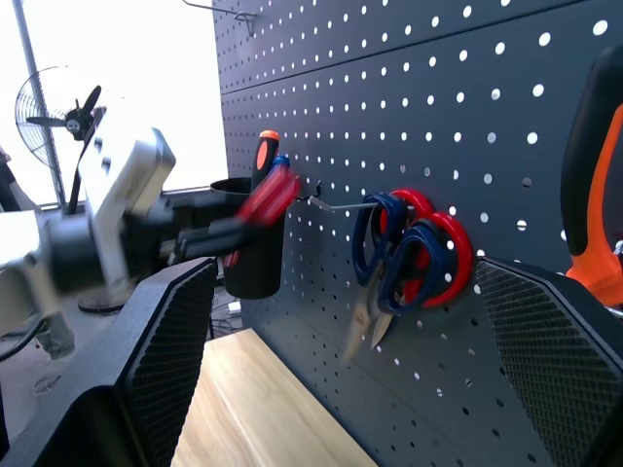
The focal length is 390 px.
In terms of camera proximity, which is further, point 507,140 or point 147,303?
point 507,140

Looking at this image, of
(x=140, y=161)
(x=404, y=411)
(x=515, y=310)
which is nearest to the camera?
(x=515, y=310)

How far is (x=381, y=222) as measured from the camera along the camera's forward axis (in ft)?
0.91

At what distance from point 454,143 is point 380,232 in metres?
0.08

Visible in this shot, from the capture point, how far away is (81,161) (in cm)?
20.6

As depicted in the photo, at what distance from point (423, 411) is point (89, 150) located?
301mm

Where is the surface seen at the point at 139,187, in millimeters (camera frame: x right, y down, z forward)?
(-83, -23, 190)

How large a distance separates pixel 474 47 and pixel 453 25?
0.02 m

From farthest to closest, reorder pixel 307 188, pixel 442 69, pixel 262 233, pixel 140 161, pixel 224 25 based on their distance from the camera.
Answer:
pixel 224 25 > pixel 307 188 > pixel 262 233 > pixel 442 69 > pixel 140 161

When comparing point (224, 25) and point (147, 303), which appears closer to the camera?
point (147, 303)

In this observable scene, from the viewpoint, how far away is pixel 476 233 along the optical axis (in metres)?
0.23

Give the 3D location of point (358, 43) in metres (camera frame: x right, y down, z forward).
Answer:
(0.040, -0.147, 0.294)

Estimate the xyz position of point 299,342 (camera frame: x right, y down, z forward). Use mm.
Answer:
(-10, 145, 512)

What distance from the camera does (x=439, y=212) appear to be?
0.817 ft

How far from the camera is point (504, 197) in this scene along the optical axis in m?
0.21

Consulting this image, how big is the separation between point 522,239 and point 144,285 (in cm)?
19.8

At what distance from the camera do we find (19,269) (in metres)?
0.19

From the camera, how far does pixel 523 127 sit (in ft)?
0.64

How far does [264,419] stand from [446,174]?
36.5cm

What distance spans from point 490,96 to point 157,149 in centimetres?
17.7

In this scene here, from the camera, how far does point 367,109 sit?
29.8cm

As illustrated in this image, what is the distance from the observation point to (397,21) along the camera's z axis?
0.26 m
